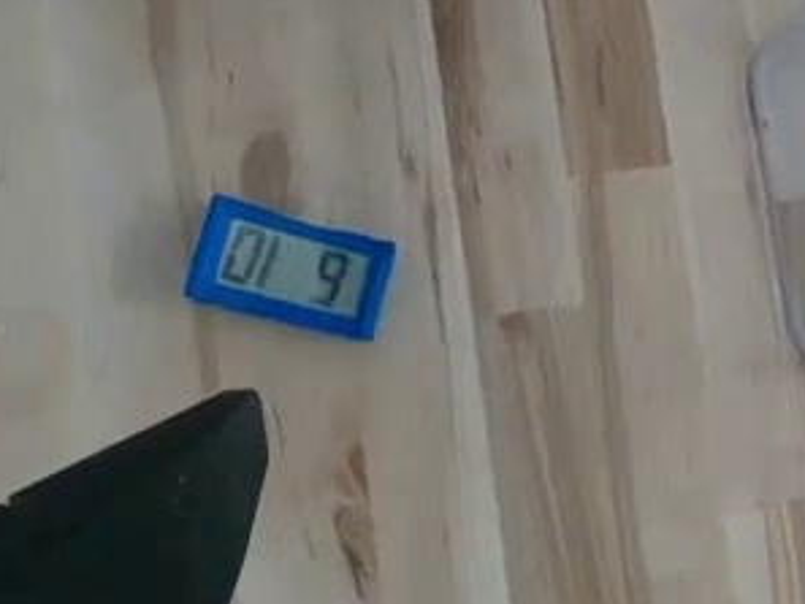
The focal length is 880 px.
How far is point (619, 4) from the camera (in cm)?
34.8
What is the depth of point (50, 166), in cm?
28.5
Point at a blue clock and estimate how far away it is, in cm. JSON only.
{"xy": [291, 269], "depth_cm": 29.2}
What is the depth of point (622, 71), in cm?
34.5
